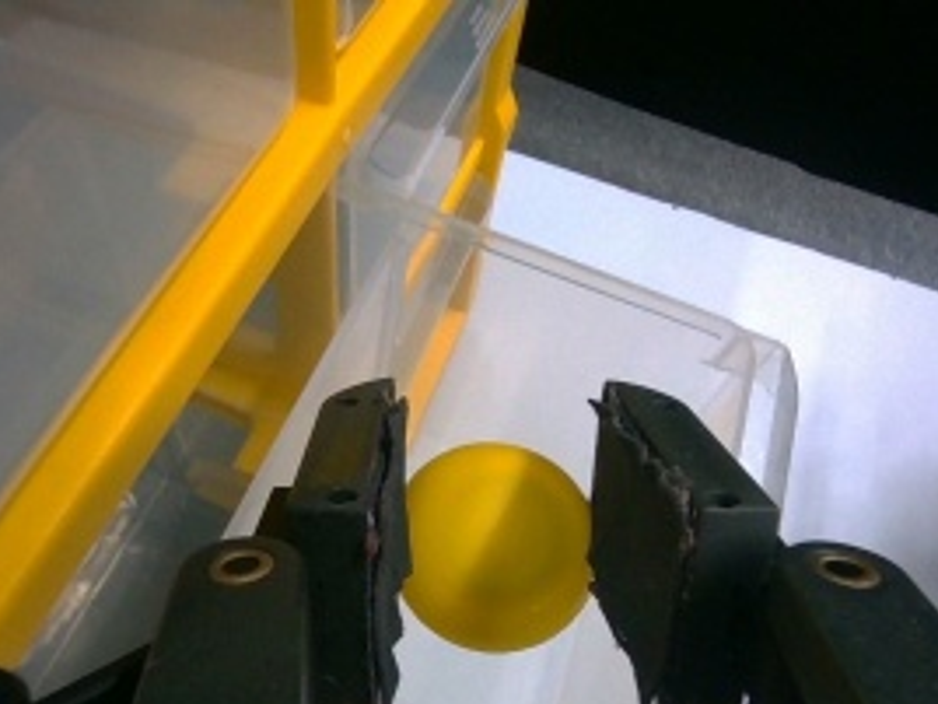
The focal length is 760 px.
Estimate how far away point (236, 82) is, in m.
0.105
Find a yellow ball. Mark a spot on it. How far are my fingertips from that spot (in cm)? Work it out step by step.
Where the fingertips would meet: at (496, 464), depth ≈ 11.2 cm
Yellow ball: at (498, 544), depth ≈ 9.7 cm
Forward = object depth - fingertip depth = 9.7 - 11.2 = -1.5 cm
Right of the fingertips ≈ -0.1 cm
Down from the fingertips ≈ 0.9 cm
Distance = √(forward² + right² + down²) = √((-1.5)² + (-0.1)² + 0.9²) = 1.8 cm
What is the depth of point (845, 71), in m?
1.096
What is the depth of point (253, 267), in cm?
11.7
